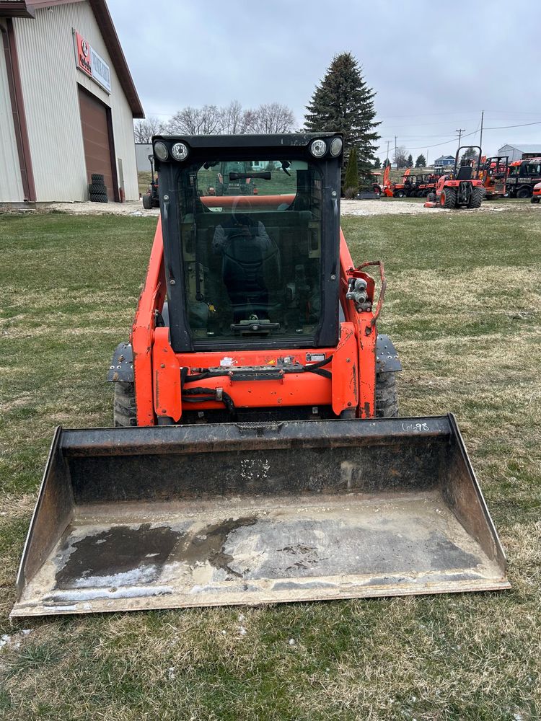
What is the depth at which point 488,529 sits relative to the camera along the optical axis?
2.87m

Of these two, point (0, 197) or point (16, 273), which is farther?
point (0, 197)

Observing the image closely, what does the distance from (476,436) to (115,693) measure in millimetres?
3311

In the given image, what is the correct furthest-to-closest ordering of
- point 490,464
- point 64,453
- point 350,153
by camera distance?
point 350,153 → point 490,464 → point 64,453

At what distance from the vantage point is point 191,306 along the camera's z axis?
3764 mm

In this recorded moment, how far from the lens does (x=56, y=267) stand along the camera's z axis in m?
12.0

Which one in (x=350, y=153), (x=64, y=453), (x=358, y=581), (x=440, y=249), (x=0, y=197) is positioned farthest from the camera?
(x=350, y=153)

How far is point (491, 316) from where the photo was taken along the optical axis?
28.8 feet

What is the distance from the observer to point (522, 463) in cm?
412

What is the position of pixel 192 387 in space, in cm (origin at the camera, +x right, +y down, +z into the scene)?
(-50, 17, 369)

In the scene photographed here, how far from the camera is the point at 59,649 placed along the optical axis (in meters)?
2.52

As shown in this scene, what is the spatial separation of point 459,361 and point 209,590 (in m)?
4.76

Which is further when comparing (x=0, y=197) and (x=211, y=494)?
(x=0, y=197)

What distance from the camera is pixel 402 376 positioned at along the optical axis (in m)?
6.19

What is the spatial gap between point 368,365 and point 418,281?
783 cm

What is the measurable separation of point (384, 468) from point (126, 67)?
2749 cm

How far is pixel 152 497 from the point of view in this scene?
11.1ft

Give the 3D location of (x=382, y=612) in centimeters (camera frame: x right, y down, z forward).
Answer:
(52, 118, 269)

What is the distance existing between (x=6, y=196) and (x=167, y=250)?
646 inches

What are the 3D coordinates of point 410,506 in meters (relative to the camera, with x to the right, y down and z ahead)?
(0.83, 0.86, 3.39)

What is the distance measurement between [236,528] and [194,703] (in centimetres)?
105

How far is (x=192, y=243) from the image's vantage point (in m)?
3.64

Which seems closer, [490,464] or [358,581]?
[358,581]
